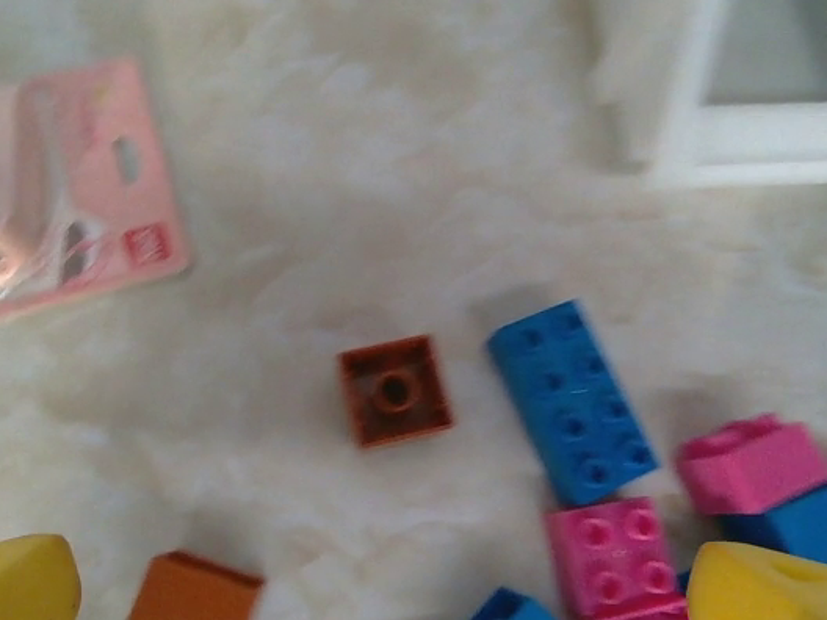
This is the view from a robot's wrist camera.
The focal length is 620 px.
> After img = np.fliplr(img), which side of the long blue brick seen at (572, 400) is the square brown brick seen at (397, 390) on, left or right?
right
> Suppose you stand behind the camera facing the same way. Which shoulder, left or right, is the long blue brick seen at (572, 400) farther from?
left
